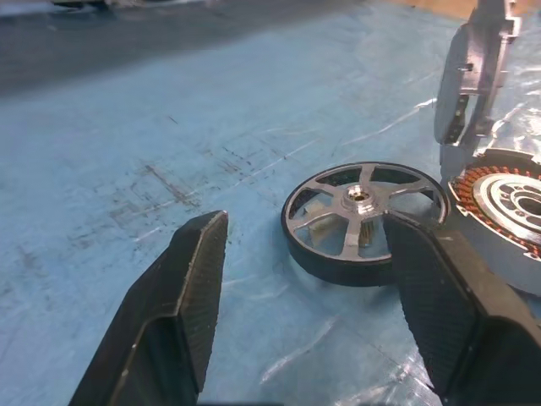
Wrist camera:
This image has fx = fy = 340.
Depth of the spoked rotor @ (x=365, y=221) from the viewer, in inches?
6.6 in

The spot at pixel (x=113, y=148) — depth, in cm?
24.5 cm

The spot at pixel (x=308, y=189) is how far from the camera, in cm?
19.7 cm

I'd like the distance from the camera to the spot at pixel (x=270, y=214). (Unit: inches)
7.9 in

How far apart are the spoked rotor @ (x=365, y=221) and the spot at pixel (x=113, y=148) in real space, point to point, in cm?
18.7 cm

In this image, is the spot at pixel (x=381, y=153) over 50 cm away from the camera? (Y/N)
N

